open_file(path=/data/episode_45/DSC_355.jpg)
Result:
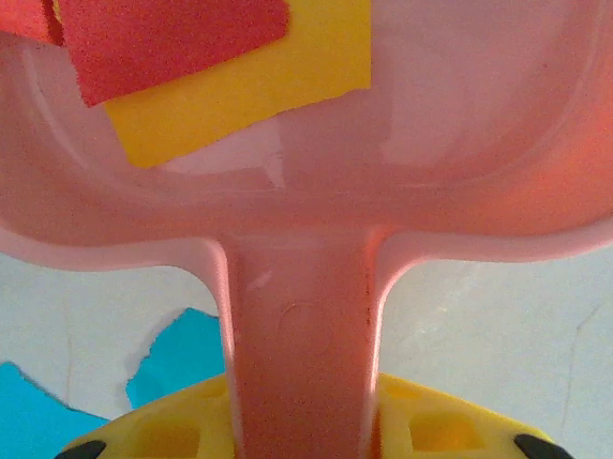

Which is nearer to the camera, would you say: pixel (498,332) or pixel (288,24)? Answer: pixel (288,24)
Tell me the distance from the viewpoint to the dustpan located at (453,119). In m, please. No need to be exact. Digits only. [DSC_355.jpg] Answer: 0.10
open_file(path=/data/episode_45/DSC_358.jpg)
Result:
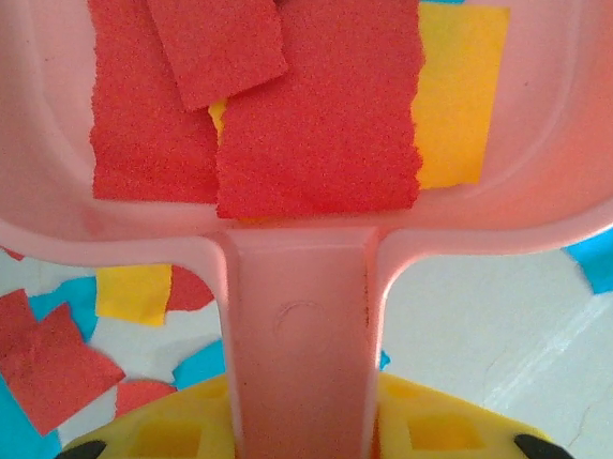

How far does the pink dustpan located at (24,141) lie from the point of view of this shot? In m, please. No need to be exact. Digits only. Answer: 0.09
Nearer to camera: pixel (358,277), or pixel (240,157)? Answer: pixel (358,277)
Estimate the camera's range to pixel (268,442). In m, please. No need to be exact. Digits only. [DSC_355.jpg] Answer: 0.07
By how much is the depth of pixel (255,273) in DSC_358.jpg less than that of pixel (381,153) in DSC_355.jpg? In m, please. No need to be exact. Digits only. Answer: 0.03
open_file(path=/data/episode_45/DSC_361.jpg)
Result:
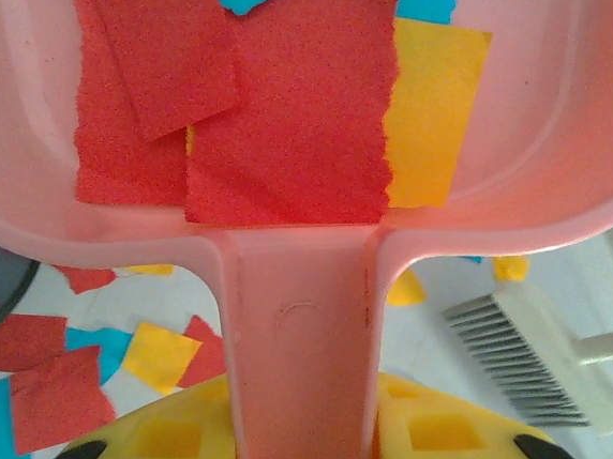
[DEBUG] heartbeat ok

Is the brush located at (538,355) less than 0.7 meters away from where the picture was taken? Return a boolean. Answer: True
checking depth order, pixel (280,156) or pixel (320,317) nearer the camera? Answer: pixel (320,317)
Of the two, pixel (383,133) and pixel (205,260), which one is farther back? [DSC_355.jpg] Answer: pixel (383,133)
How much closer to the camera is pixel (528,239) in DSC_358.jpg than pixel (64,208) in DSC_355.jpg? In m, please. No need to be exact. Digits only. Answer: 0.02
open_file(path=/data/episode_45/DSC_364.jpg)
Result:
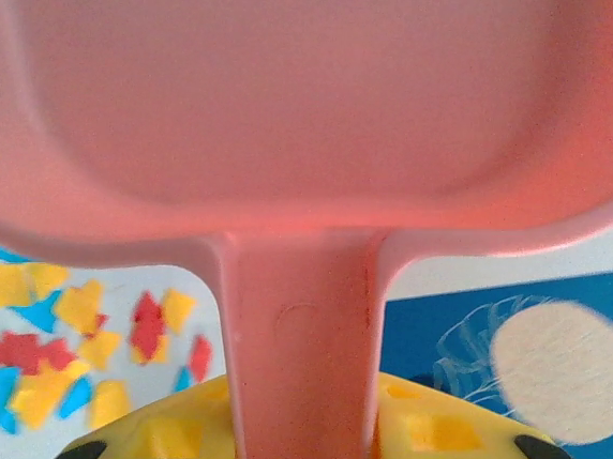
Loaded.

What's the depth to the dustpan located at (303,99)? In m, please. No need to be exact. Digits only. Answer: 0.09
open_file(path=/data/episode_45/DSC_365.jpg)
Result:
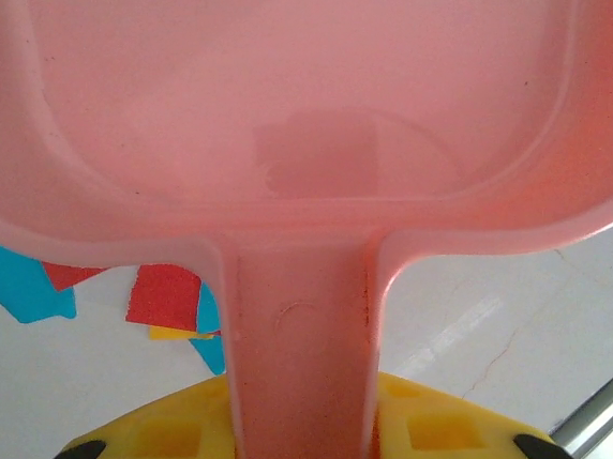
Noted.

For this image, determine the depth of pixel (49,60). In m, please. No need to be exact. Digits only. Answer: 0.09
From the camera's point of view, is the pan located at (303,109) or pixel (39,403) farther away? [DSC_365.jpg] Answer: pixel (39,403)
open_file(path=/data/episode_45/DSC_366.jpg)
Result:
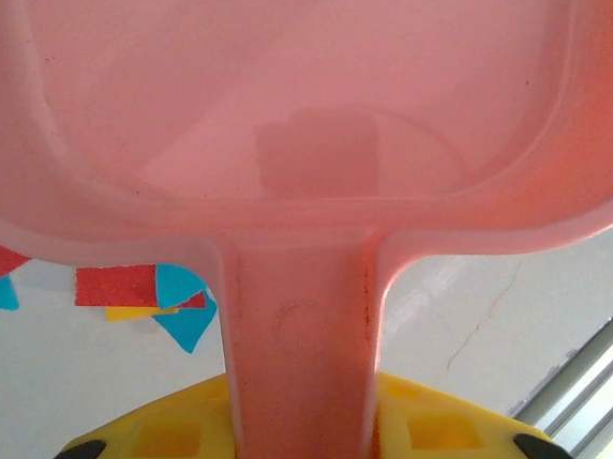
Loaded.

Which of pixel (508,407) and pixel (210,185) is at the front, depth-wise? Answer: pixel (210,185)
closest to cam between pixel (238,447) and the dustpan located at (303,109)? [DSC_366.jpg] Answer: pixel (238,447)
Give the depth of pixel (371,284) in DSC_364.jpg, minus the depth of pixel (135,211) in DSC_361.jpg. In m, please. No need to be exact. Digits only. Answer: -0.03
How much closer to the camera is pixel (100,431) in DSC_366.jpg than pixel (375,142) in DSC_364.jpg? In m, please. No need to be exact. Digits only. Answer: 0.03
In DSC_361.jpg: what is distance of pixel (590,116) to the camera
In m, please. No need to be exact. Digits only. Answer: 0.09
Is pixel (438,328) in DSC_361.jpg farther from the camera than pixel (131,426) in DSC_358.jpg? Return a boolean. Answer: True
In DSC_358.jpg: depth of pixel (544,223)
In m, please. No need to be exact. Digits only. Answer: 0.07
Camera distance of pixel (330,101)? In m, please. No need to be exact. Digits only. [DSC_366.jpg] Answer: 0.09
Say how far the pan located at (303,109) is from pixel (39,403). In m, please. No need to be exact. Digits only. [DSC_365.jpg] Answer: 0.29
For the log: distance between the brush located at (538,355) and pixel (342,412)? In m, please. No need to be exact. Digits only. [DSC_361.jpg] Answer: 0.35
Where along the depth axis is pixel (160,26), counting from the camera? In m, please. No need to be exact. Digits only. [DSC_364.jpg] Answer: 0.09
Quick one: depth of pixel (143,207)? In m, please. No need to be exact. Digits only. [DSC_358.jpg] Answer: 0.10
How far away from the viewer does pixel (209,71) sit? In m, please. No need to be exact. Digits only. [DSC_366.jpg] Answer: 0.09
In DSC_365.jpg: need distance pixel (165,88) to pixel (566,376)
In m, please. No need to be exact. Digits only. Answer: 0.39
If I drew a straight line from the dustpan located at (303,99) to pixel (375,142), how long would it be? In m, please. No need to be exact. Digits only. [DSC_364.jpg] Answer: 0.02
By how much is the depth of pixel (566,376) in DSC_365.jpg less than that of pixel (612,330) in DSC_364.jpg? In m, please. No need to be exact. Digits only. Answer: 0.38
